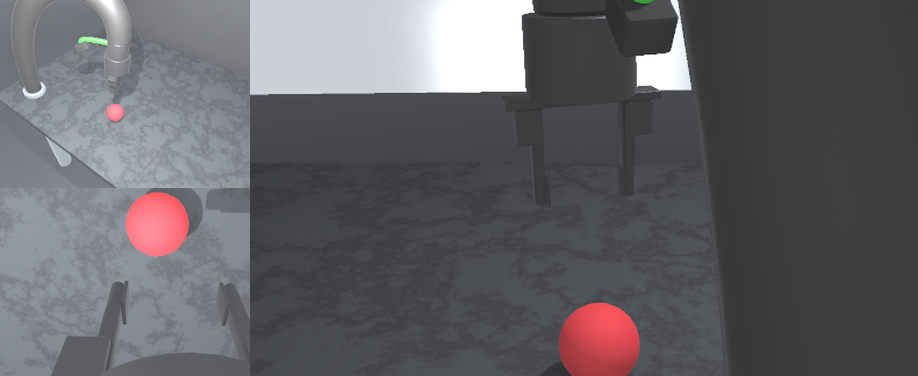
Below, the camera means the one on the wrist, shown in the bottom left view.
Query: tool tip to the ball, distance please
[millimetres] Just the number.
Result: 103
